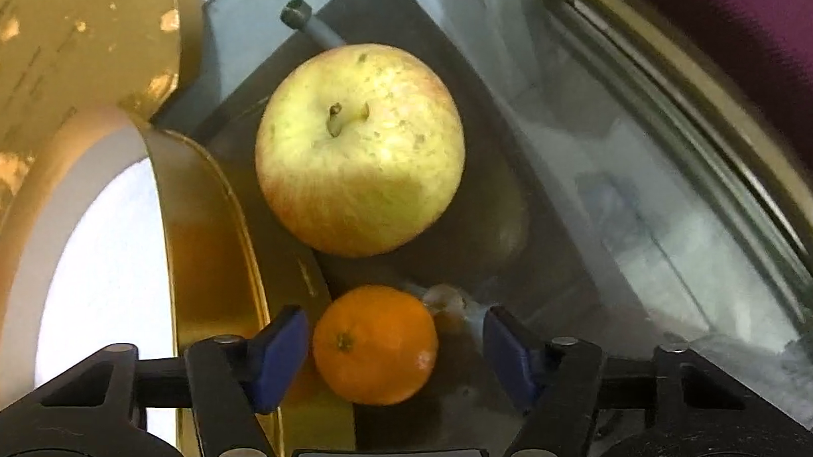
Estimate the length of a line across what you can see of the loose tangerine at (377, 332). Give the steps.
Real size ≈ 4.3 cm
Edge pixels: (362, 405), (388, 287)
Apparent size = √((388 − 362)² + (405 − 287)²) = 121 px
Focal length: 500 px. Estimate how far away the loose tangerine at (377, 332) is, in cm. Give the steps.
Depth = focal length × real size / apparent size = 500 × 4.3 / 121 = 17.8 cm
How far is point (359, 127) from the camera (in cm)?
15.5
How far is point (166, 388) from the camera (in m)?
0.08
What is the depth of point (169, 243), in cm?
15.5
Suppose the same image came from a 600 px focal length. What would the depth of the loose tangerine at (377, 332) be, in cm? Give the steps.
Depth = focal length × real size / apparent size = 600 × 4.3 / 121 = 21.3 cm
